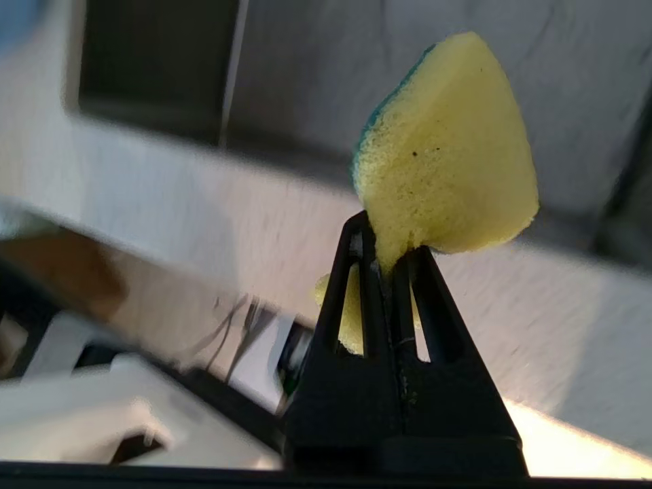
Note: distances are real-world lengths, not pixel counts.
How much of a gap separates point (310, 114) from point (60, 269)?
4.412 feet

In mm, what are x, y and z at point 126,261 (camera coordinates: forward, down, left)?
(1690, 63, 761)

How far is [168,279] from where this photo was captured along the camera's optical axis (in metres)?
1.607

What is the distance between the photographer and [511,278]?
0.265m

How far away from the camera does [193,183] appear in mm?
358

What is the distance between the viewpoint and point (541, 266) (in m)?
0.257

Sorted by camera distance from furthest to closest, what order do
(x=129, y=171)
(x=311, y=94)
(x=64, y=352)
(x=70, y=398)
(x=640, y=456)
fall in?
1. (x=311, y=94)
2. (x=64, y=352)
3. (x=129, y=171)
4. (x=70, y=398)
5. (x=640, y=456)

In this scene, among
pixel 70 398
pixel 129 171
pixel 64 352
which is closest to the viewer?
pixel 70 398

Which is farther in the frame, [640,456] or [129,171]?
[129,171]

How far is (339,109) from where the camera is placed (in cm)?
52.9

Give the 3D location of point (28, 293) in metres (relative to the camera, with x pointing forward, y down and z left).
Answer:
(0.490, 0.054, 0.329)

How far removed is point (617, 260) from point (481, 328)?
0.098 m

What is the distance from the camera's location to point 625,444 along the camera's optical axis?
0.247 meters

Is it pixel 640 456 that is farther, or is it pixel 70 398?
pixel 70 398

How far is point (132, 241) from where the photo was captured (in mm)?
393

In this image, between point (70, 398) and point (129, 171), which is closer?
point (70, 398)

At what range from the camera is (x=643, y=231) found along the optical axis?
0.328 m

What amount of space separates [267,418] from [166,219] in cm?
23.4

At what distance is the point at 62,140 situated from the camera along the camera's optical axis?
1.366 ft

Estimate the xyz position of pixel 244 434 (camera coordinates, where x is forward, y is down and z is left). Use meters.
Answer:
(0.403, 0.174, 0.075)

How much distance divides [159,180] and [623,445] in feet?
1.241

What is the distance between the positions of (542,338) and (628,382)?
0.165 ft

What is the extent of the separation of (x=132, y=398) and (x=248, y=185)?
208mm
